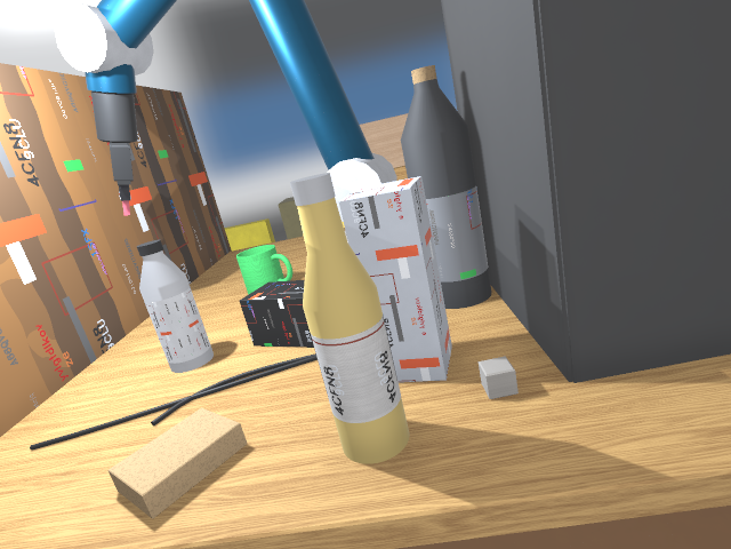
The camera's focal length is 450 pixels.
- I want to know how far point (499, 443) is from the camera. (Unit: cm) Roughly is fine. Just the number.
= 36
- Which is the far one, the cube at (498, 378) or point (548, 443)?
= cube at (498, 378)
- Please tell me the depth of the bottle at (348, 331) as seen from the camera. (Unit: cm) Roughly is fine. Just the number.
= 34
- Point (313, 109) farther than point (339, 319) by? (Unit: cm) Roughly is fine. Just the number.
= 29
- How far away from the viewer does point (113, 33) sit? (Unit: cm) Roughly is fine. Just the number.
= 65
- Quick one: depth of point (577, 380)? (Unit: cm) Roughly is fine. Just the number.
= 41
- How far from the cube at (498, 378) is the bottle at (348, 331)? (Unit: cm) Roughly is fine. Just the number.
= 16
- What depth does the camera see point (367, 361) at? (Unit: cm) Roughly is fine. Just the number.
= 35
